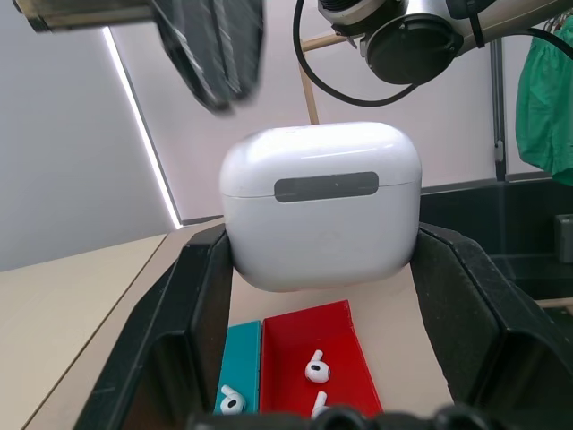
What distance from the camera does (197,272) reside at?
0.073 meters

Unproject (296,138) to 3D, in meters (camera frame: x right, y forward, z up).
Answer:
(0.003, 0.084, 0.018)

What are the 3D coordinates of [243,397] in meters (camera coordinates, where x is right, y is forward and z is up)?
(-0.031, 0.254, -0.133)

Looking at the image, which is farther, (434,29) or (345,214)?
(434,29)

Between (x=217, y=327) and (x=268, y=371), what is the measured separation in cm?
20.6

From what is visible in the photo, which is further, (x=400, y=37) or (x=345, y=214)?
(x=400, y=37)

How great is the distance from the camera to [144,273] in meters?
0.532

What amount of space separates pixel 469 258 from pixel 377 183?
0.084 ft

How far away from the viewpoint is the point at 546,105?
2.357ft

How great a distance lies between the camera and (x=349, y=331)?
0.958ft

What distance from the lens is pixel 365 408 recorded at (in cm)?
22.1

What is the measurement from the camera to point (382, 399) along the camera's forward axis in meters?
0.223

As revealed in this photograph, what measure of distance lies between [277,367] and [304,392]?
35 millimetres

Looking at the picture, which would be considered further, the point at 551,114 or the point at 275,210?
the point at 551,114

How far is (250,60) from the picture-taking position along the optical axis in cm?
8.0

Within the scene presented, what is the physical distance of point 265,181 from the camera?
0.082 metres

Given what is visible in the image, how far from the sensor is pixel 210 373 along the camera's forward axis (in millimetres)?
69

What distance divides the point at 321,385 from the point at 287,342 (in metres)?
0.053

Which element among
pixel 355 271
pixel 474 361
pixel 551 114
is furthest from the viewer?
pixel 551 114

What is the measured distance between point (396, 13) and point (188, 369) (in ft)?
0.932

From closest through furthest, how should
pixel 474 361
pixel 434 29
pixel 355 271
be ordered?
pixel 474 361 < pixel 355 271 < pixel 434 29

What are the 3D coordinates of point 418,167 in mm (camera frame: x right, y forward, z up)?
(32, 84, 12)
